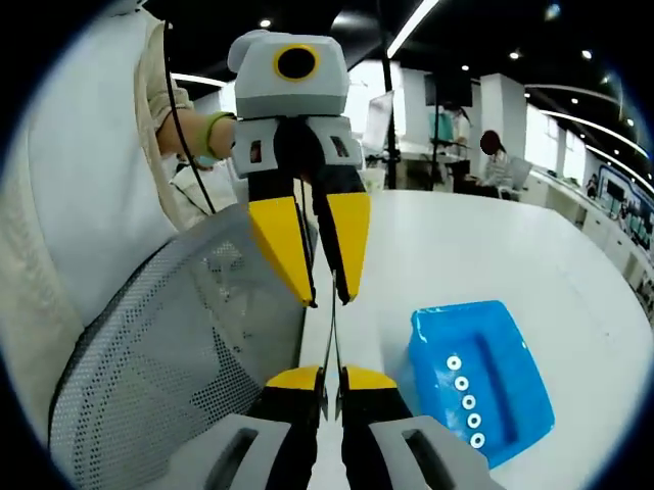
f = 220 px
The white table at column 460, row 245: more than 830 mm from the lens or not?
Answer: No
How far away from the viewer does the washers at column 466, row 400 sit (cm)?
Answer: 15.0 cm
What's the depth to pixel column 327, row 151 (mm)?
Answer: 107 mm
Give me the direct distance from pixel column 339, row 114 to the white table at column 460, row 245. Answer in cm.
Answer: 37.3 cm
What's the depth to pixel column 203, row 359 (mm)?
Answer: 168 mm
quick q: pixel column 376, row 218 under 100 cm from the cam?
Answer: Yes
